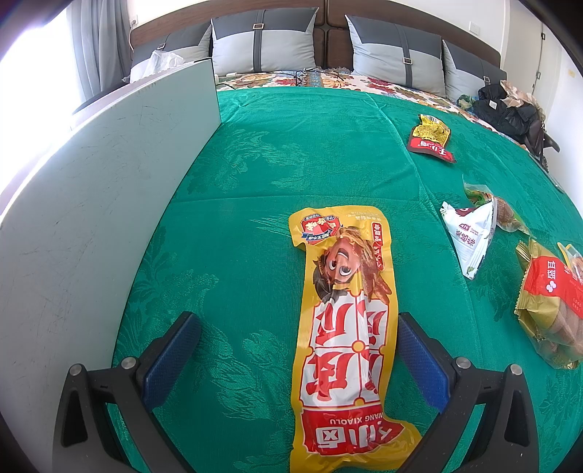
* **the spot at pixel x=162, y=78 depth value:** 115 mm
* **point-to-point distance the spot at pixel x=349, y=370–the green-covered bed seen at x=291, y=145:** 207 mm
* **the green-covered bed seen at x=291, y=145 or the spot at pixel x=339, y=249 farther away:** the green-covered bed seen at x=291, y=145
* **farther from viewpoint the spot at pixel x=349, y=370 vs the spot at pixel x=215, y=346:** the spot at pixel x=215, y=346
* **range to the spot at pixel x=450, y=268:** 127 mm
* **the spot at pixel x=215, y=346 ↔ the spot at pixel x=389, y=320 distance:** 88 mm
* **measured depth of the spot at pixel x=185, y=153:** 181 mm
